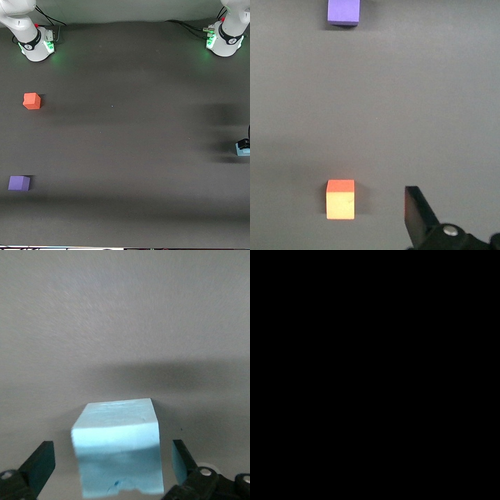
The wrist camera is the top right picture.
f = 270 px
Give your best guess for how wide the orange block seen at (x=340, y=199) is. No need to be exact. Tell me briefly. Maybe 6 centimeters.
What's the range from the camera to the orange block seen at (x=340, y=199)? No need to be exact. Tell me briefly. About 57 centimeters from the camera.
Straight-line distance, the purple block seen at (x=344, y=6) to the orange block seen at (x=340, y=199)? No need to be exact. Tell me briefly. It's about 40 centimeters.
